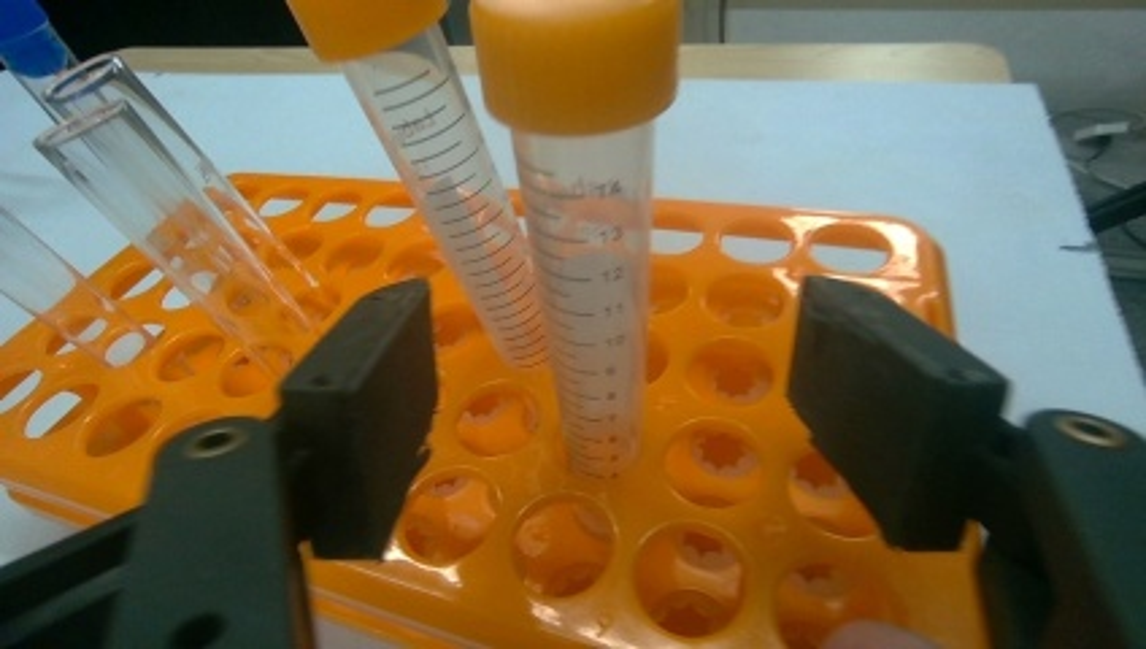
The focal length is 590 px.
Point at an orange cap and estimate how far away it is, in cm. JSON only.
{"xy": [574, 55], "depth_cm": 5.5}
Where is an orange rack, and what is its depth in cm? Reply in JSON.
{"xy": [717, 550], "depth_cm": 10.2}
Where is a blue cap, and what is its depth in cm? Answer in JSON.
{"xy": [33, 52], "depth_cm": 14.3}
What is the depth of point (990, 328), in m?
0.184
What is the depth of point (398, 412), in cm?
8.0
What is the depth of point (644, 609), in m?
0.094
